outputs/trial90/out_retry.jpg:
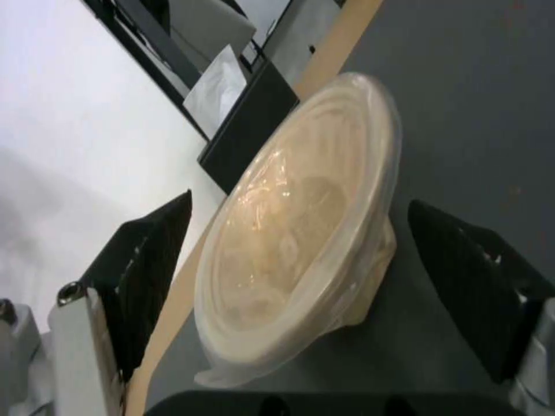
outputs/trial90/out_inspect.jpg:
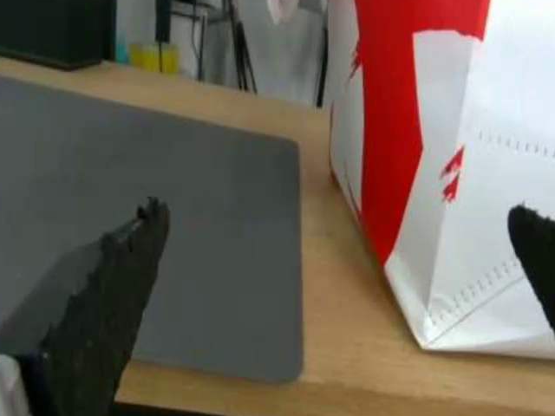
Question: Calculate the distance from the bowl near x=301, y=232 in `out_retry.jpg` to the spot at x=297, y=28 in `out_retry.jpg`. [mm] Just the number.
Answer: 2940

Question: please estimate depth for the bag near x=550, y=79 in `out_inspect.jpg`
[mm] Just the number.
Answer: 204

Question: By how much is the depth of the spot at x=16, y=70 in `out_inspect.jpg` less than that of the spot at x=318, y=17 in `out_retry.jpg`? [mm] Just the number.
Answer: 2244

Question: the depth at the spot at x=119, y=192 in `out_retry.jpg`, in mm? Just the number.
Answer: 604

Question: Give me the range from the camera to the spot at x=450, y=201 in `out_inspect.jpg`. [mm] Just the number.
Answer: 220

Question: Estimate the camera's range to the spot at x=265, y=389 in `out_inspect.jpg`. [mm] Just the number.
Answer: 206

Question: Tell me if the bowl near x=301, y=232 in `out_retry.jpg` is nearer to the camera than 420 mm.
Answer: Yes

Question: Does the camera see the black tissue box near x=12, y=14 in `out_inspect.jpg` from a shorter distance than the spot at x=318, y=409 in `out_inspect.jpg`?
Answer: No

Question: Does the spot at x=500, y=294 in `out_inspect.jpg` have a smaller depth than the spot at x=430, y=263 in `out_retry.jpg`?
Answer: No

